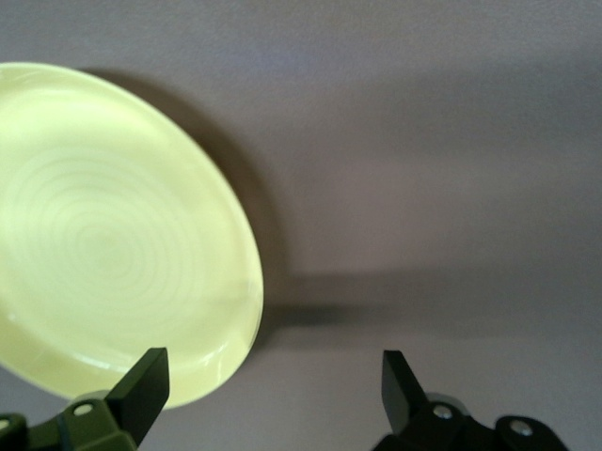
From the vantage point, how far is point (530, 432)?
94 millimetres

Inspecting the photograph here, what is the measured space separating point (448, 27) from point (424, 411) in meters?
0.130

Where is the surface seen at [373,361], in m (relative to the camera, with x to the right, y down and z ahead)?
(0.038, 0.072, 0.194)

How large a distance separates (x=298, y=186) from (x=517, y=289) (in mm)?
112

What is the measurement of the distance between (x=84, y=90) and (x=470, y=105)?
0.157 m

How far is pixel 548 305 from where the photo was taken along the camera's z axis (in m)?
0.168

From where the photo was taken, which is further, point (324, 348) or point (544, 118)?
point (324, 348)

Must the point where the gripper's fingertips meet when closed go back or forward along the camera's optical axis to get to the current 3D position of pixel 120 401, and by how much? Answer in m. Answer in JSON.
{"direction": "back", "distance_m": 0.051}

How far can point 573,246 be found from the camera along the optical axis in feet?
0.511

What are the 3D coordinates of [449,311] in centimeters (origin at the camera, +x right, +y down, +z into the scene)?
(7.1, 4.1, 17.6)

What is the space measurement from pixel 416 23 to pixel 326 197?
7.5 centimetres

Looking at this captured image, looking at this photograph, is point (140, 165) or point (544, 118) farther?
point (140, 165)

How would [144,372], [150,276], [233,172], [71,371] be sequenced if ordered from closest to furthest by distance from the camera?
[144,372] < [233,172] < [150,276] < [71,371]

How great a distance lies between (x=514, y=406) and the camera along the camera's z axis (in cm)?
19.4

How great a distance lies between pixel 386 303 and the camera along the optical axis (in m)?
0.179

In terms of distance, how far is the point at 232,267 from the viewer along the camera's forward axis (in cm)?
17.5

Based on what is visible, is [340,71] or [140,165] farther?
[140,165]

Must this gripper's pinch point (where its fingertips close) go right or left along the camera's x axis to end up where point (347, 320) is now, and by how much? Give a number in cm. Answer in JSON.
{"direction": "right", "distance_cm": 3.3}

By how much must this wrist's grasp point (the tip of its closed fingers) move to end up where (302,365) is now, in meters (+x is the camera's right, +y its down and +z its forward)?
(0.010, 0.018, 0.039)

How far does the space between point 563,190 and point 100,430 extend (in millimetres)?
183

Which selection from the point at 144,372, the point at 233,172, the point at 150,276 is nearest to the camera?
the point at 144,372

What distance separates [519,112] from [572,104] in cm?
1.8

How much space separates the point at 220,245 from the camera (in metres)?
0.173

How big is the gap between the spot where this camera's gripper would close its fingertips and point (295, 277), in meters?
0.039

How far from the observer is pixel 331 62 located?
0.461 ft

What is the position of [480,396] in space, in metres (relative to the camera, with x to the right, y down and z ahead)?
(0.095, 0.091, 0.194)

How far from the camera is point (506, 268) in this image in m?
0.164
